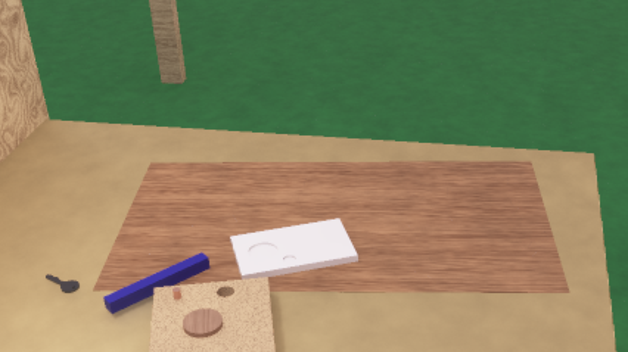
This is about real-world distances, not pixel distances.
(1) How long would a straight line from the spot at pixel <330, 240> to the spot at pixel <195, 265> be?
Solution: Approximately 18.1cm
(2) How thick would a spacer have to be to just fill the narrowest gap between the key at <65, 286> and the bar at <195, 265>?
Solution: Approximately 5.9cm
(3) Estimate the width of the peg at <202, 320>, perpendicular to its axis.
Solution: Approximately 4.5cm
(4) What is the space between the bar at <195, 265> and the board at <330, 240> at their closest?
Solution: Approximately 3.6cm
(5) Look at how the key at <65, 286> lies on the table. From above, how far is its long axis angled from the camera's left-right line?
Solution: Approximately 45 degrees
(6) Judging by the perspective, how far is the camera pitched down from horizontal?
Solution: Approximately 30 degrees
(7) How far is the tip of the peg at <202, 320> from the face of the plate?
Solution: Approximately 0.6cm
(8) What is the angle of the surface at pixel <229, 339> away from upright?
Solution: Approximately 90 degrees
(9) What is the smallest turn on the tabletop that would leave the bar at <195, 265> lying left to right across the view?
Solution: Approximately 39 degrees
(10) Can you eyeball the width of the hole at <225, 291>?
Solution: Approximately 2.1cm
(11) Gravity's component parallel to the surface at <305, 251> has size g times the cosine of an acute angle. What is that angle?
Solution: Approximately 90 degrees
